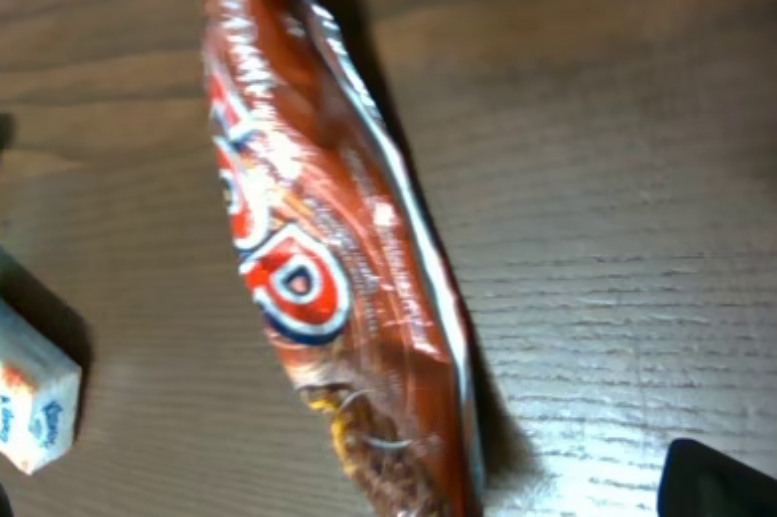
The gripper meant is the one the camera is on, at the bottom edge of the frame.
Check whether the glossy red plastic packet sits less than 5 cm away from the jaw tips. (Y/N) N
